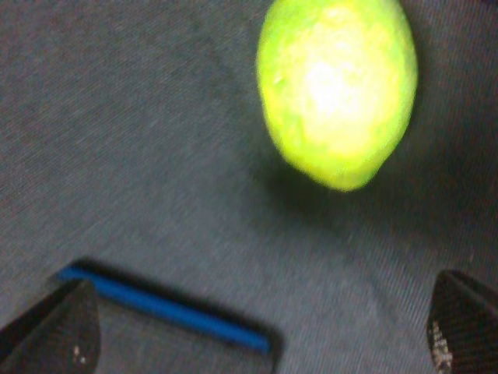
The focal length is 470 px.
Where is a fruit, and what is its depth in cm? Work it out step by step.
Pixel: (338, 69)
Edges: (261, 95), (414, 95)
Apparent span = 414 − 261 = 153 px
Real span ≈ 6.0 cm
Distance from the camera = focal length × real span ÷ apparent span = 470 × 6.0 ÷ 153 = 18.4 cm
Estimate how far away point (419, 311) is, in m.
0.246
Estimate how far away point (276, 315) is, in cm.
25.2
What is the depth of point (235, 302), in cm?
24.8
